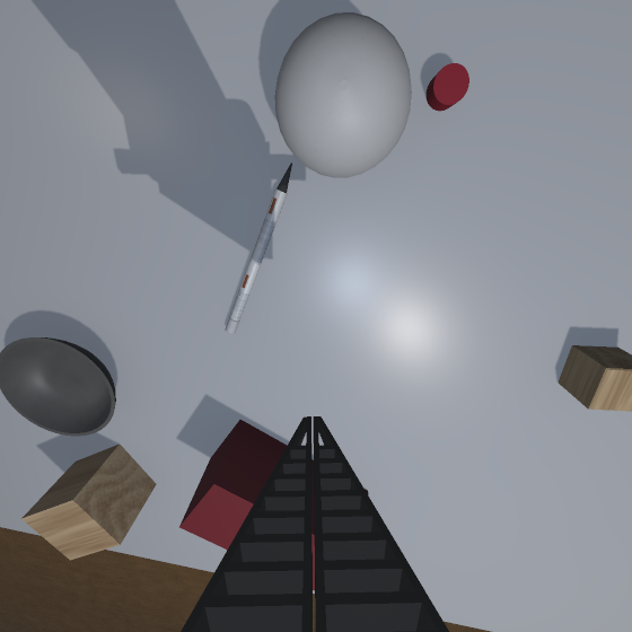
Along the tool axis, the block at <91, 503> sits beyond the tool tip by 71 mm.
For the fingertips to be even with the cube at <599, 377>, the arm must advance 63 mm.
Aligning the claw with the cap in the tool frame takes 73 mm right and 149 mm up.
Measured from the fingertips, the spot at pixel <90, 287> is 207 mm away.
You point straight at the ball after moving 13 mm right and 133 mm up.
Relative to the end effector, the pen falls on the left.
